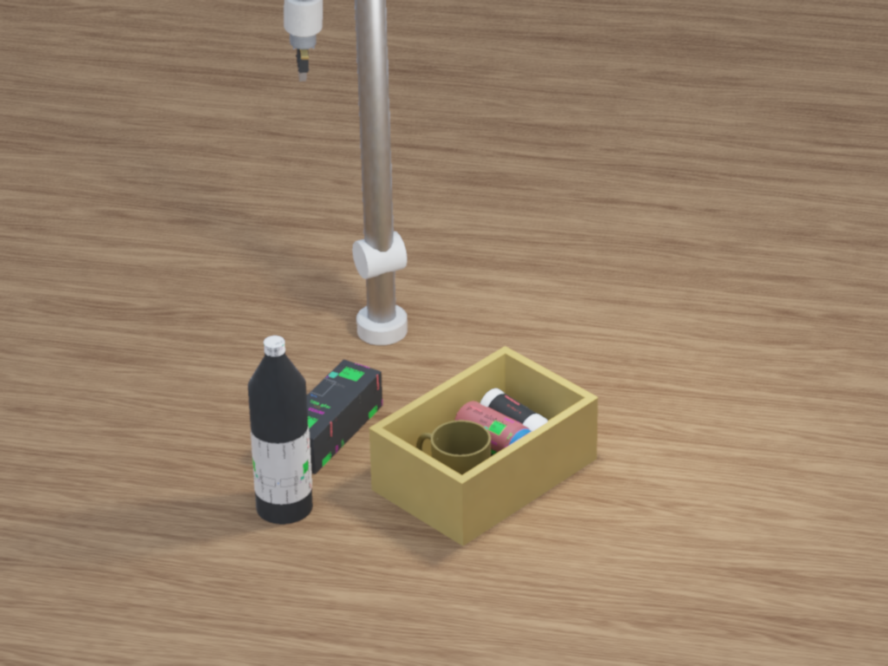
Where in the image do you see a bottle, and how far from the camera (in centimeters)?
[280,437], 423.6 centimeters

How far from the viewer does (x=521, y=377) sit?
4482mm

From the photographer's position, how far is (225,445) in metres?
4.498

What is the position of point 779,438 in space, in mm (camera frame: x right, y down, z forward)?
(532, 167, 4488)

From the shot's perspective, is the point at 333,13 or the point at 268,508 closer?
the point at 268,508

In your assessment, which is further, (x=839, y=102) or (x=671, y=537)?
(x=839, y=102)

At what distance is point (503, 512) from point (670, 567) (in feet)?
0.905

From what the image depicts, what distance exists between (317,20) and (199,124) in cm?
69.8

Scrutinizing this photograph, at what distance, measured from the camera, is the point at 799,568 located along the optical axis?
4.224 m

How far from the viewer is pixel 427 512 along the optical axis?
14.147 ft

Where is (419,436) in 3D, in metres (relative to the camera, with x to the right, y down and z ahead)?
(-0.038, 0.160, 4.362)

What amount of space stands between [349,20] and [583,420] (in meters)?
1.529

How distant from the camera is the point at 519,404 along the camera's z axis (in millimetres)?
4448

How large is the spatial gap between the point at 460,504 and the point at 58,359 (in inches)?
32.93

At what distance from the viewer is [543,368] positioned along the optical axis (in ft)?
14.601

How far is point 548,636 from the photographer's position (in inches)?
161.75

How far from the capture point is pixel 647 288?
4.843 meters

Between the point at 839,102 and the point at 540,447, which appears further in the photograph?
the point at 839,102
